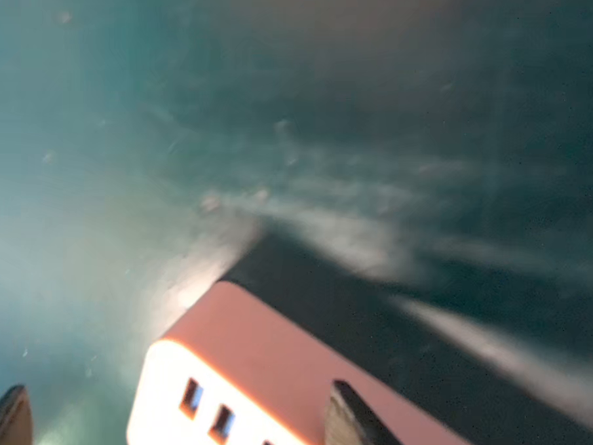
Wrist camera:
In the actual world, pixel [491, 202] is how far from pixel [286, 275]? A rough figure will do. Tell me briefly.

About 2 in apart.

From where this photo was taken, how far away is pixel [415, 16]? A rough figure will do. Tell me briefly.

Close to 4 in.

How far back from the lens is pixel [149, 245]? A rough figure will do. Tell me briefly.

6 in.

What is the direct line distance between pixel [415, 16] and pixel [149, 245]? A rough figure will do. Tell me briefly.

Roughly 4 in.

